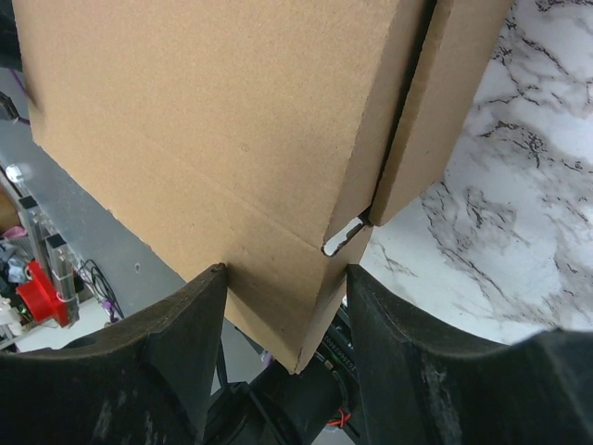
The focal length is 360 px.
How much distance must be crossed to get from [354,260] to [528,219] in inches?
3.29

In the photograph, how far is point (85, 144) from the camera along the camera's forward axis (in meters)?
0.20

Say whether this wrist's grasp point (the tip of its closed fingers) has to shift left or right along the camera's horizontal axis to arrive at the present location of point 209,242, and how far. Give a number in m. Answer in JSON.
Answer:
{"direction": "left", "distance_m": 0.031}

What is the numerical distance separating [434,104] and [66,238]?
829mm

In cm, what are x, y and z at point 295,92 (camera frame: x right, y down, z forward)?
(-0.1, -3.7, 10.0)

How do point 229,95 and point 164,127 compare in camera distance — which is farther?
point 164,127

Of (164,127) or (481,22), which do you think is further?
(164,127)

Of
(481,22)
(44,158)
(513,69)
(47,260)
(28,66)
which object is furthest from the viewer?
(47,260)

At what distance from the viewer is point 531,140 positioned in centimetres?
14.5

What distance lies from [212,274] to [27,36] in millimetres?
200

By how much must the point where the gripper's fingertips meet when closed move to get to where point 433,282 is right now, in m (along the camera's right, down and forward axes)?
(0.081, 0.013, 0.055)

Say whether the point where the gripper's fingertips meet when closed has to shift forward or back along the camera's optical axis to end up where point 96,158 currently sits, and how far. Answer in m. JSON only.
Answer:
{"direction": "forward", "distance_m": 0.047}

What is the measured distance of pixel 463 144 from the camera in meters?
0.16

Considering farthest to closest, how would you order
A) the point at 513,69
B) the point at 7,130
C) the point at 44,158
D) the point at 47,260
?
the point at 47,260, the point at 7,130, the point at 44,158, the point at 513,69

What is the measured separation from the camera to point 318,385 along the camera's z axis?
26.5 cm

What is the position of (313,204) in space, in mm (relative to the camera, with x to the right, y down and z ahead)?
(4, -6, 107)

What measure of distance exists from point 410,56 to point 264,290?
0.09m

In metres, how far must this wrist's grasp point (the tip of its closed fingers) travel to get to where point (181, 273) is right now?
0.06

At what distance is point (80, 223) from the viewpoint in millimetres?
634

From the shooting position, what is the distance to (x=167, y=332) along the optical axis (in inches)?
3.22

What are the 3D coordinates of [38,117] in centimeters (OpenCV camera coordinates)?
(-17.4, -7.2, 23.9)

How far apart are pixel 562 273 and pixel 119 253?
0.56m

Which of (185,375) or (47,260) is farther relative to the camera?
(47,260)

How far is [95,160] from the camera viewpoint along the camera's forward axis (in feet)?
0.65

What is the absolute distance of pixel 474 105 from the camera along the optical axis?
153 millimetres

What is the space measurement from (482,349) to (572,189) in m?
0.14

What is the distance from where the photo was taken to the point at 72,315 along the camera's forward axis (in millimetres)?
985
